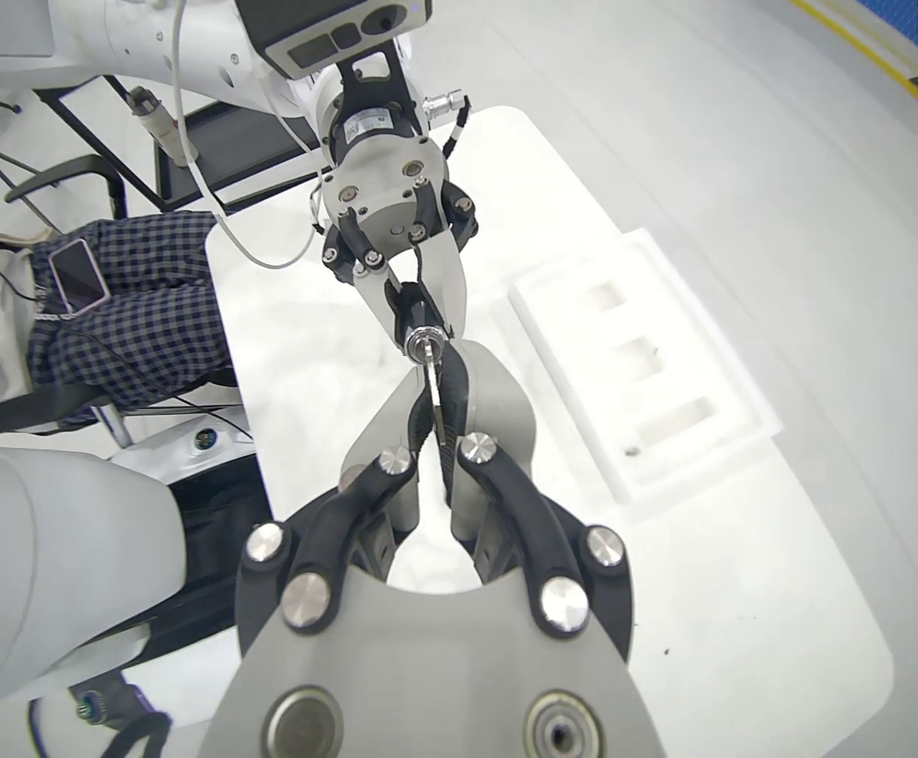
Between the table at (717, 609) and the foam tray at (588, 389), the distance is 11.3 inches.
Judging from the image, the foam tray is about 12.3 inches long.
